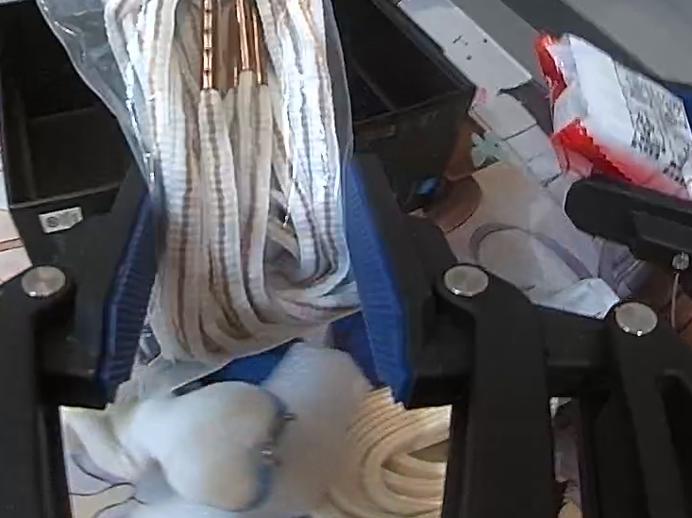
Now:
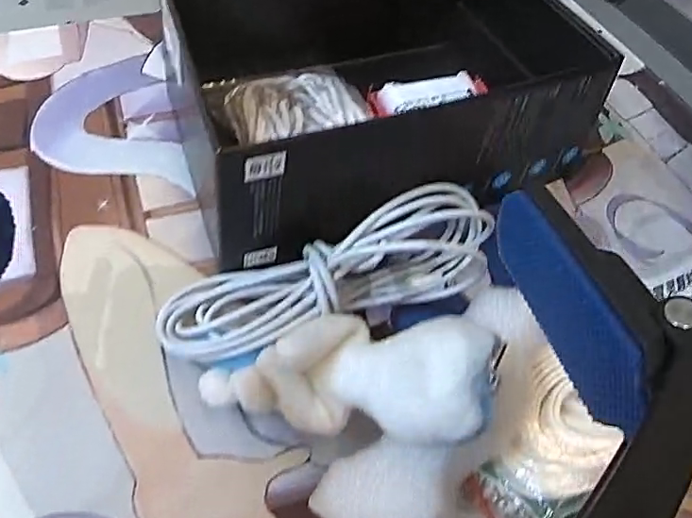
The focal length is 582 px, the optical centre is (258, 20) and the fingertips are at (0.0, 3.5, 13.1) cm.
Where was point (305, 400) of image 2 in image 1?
[106, 448]
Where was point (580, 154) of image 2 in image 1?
[441, 183]
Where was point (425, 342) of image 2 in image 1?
[206, 408]
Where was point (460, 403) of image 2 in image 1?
[231, 474]
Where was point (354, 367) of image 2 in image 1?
[146, 423]
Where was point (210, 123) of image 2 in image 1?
[11, 176]
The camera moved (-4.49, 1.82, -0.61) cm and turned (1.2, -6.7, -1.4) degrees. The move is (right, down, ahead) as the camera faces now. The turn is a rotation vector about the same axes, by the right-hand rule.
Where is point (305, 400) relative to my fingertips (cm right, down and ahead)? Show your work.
Match in image 1: (106, 448)
Lens distortion: too large to triangulate
Depth ≈ 13.7 cm
Right of the camera ≈ 1.3 cm
Down from the camera ≈ 10.6 cm
From the fingertips = (right, down, depth) - fingertips = (1.3, 10.6, 13.7) - (0.0, 3.5, 13.1) = (1.3, 7.1, 0.6) cm
Would the fingertips close on that exact spot? no
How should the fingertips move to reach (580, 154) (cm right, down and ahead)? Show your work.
Match in image 1: (441, 183)
Lens distortion: too large to triangulate
Depth ≈ 24.4 cm
Right of the camera ≈ 15.5 cm
Down from the camera ≈ 6.4 cm
From the fingertips = (right, down, depth) - fingertips = (15.5, 6.4, 24.4) - (0.0, 3.5, 13.1) = (15.5, 2.9, 11.3) cm
Would the fingertips close on that exact spot? no
